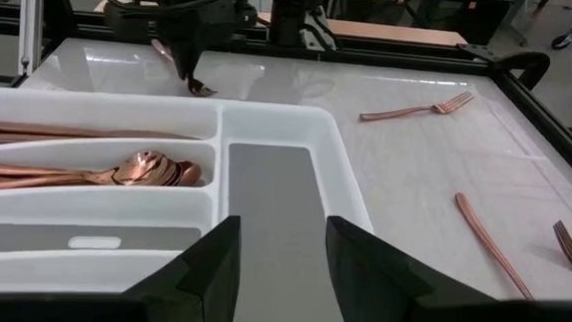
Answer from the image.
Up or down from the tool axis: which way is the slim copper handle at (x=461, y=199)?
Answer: down
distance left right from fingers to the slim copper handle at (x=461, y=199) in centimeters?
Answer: right 21.3
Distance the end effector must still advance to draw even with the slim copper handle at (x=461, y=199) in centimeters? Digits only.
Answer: 21.9
